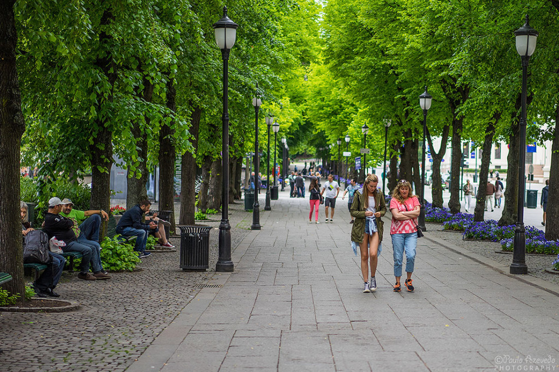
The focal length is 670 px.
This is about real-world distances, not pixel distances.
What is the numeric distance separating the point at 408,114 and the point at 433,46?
8428mm

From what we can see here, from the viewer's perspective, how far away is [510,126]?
18531 mm

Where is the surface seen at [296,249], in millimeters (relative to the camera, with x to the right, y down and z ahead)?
(416, 1591, 16750)

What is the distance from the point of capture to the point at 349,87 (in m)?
32.0

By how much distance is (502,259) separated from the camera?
14922 millimetres

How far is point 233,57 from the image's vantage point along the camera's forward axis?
1973cm

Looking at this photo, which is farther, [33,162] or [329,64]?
[329,64]

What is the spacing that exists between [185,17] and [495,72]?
29.9 feet

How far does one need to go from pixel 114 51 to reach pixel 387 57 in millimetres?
18017

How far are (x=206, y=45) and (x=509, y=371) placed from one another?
12.8 metres

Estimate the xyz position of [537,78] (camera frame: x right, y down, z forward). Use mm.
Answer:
(6261, -2598, 16219)

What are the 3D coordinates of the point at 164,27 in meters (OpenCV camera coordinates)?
(-2.20, -3.04, 12.80)

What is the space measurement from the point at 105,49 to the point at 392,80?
1901cm

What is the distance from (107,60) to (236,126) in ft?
52.1

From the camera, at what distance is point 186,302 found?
951 cm

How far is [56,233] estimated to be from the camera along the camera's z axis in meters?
10.9

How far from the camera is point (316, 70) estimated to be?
4750 centimetres

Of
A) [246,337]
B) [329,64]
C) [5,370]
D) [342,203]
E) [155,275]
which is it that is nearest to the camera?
[5,370]

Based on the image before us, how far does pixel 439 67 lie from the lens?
24.2 meters

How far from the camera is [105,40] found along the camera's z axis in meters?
11.6

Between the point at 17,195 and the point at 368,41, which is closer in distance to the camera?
the point at 17,195

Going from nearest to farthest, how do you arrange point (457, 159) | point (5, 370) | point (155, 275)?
point (5, 370)
point (155, 275)
point (457, 159)

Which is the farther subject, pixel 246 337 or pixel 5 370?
pixel 246 337
